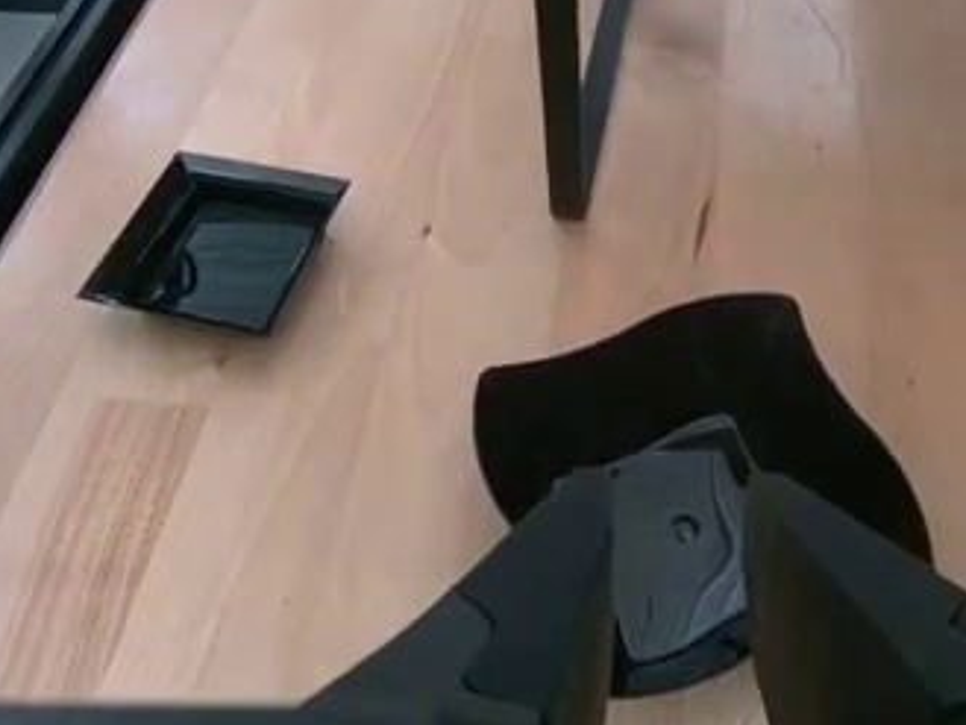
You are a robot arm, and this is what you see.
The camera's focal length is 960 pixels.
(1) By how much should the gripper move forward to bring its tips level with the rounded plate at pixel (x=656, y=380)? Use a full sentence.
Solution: Ignoring sideways offset, the rounded plate at pixel (x=656, y=380) is ahead of the fingertips along the gripper's pointing direction by 125 millimetres.
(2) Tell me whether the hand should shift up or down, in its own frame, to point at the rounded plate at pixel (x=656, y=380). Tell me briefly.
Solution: It's down.
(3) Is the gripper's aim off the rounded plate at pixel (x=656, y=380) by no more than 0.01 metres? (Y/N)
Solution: N
